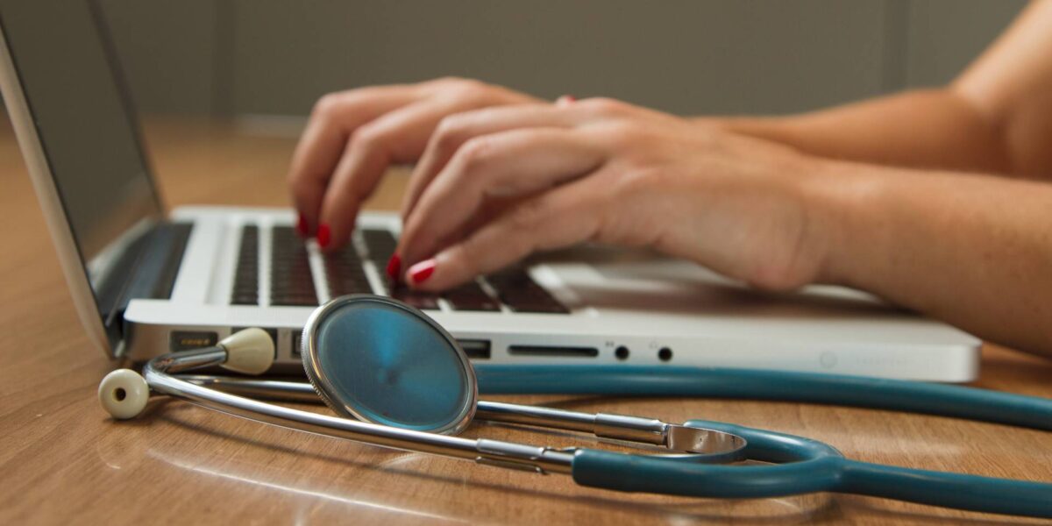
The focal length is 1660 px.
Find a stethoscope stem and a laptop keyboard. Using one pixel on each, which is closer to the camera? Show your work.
Stethoscope stem: pixel (535, 417), depth ≈ 40.2 cm
Laptop keyboard: pixel (357, 279), depth ≈ 54.8 cm
Compare the depths: 40.2 < 54.8
Answer: stethoscope stem
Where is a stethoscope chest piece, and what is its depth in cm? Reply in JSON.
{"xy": [388, 366], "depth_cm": 39.6}
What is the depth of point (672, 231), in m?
0.528
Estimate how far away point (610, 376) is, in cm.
43.7
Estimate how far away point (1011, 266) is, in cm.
51.1
